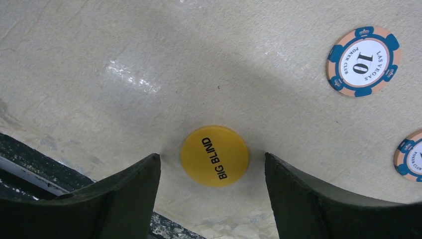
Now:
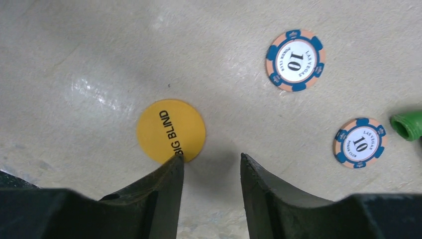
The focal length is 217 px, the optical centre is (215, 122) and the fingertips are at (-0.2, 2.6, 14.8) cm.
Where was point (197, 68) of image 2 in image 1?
[249, 70]
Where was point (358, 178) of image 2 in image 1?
[419, 191]
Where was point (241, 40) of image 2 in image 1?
[301, 38]
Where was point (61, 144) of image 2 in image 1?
[111, 141]
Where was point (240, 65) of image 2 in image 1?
[297, 67]
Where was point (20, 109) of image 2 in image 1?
[74, 108]
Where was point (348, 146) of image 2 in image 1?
[413, 157]
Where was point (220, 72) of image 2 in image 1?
[274, 74]
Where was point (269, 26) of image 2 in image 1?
[336, 22]
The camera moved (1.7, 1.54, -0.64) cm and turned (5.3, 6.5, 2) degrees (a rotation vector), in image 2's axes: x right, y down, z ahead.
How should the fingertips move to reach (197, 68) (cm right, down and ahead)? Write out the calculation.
In image 1: (249, 70)
Lens distortion: small
Corrected for the turn = (249, 70) rotated by (-5.3, -6.5, -2) degrees = (222, 91)
Shift in x = 222 - 197 = 25 px
Pixels from centre = 222 - 215 = 7 px
Depth = (focal length * move right - pixels from centre * move ahead) / shift = (217 * 1.7 - 7 * (-0.64)) / 25 = (368.9 - (-4.48)) / 25 = 373.38 / 25 = 14.9 cm
Right of the camera = (x - centre x) * depth / focal length = (197 - 215) * 14.9 / 217 = -1.2 cm
Down from the camera = (y - centre y) * depth / focal length = (68 - 122) * 14.9 / 217 = -3.7 cm
Offset = (right, down, depth) - fingertips = (-1.2, -3.7, 14.9) - (-0.2, 2.6, 14.8) = (-1.0, -6.3, 0.1) cm
Between the fingers? no
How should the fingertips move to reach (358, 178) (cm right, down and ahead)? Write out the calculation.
In image 1: (419, 191)
Lens distortion: small
Corrected for the turn = (419, 191) rotated by (-5.3, -6.5, -2) degrees = (385, 200)
Shift in x = 385 - 358 = 27 px
Pixels from centre = 385 - 215 = 170 px
Depth = (focal length * move right - pixels from centre * move ahead) / shift = (217 * 1.7 - 170 * (-0.64)) / 27 = (368.9 - (-108.8)) / 27 = 477.7 / 27 = 17.7 cm
Right of the camera ~ 11.9 cm
Down from the camera ~ 4.6 cm
Offset = (right, down, depth) - fingertips = (11.9, 4.6, 17.7) - (-0.2, 2.6, 14.8) = (12.1, 2.0, 2.9) cm
Between the fingers? no
